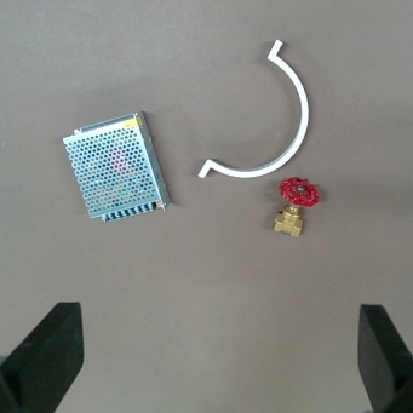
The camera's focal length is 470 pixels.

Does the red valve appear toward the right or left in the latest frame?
Right.
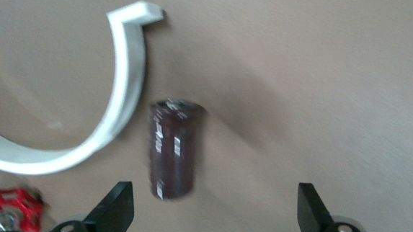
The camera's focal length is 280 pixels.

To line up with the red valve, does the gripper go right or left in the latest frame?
Left.
